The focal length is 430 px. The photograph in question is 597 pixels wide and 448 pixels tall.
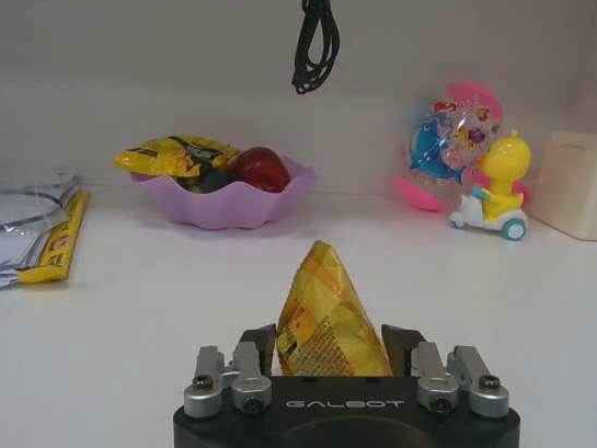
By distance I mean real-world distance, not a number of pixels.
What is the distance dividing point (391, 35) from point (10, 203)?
499 millimetres

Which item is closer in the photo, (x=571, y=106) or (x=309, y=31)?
(x=309, y=31)

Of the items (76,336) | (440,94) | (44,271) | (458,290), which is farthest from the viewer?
(440,94)

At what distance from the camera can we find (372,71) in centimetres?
60.3

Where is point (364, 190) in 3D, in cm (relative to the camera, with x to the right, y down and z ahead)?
(10.1, -5.1, 66.0)

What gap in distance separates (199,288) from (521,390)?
23.1cm

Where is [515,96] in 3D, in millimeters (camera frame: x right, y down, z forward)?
(329, -193, 646)

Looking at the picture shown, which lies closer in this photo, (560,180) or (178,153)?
(178,153)

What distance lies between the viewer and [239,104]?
0.590 metres

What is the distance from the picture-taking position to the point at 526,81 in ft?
2.103

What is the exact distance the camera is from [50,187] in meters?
0.488

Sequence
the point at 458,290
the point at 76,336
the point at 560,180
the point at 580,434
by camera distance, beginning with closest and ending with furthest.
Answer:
the point at 580,434 → the point at 76,336 → the point at 458,290 → the point at 560,180

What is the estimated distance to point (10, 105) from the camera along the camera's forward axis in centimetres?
54.9

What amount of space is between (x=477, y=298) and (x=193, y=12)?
1.548 ft

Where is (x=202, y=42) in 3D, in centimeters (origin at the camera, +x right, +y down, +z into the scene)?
(-12.3, -23.2, 55.8)

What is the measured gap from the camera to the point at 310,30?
1.146 feet

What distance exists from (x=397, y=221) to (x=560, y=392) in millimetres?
318

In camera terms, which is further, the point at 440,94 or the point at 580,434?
the point at 440,94

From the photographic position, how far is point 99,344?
0.256 meters

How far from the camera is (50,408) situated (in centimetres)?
20.6

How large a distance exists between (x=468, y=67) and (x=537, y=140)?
0.174 metres

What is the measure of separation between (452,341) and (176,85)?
1.534ft

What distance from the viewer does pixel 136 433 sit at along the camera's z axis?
0.195 meters
